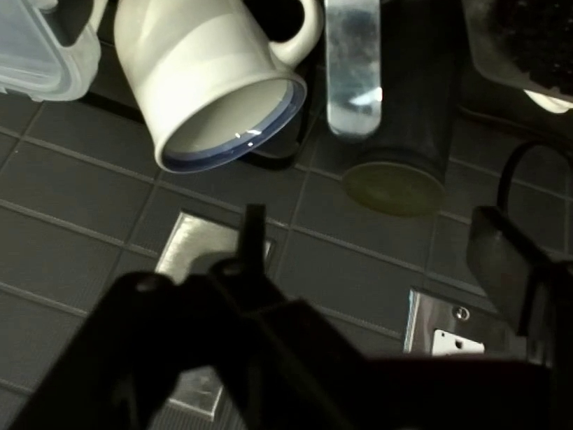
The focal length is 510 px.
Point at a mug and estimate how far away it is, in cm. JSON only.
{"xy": [201, 45], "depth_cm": 25.3}
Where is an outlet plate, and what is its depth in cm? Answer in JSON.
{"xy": [427, 315], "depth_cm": 34.2}
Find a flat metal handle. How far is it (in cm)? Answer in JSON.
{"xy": [355, 31], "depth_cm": 15.6}
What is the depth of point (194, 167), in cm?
31.2
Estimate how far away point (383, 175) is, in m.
0.281
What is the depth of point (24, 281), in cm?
31.5
